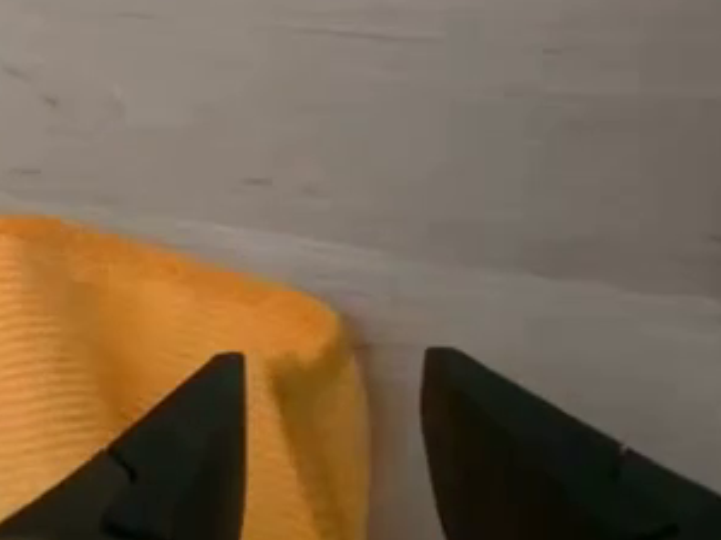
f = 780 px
What distance separates the spot at 276,326 from the camera? Roughly is fine.
13 cm
I want to know how far the spot at 389,102 is from the camera. Roughly is fine.
14 cm
I'd like to know the distance between the spot at 232,1 and the spot at 78,514. Roughly is fine.
11 cm
Can you tell me which is farther away, the spot at 78,514 or the spot at 56,254?
the spot at 56,254
What's the range from the camera to the spot at 543,261? Roughly is fine.
13 cm
Estimate the real-world distance between the spot at 56,254 and the spot at 165,365. Roughly is fine.
3 cm
